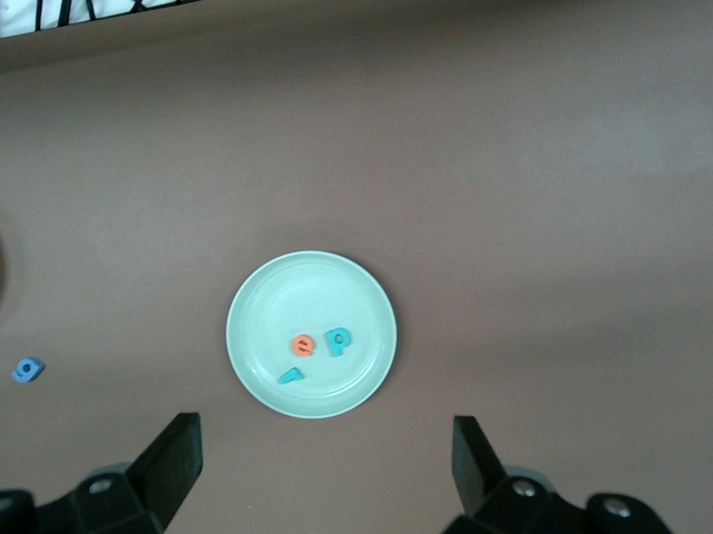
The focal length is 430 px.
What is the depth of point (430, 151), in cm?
50.8
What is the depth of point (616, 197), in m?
0.505
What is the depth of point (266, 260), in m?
0.524
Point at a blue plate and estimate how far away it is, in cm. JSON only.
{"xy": [310, 303], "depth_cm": 52.0}
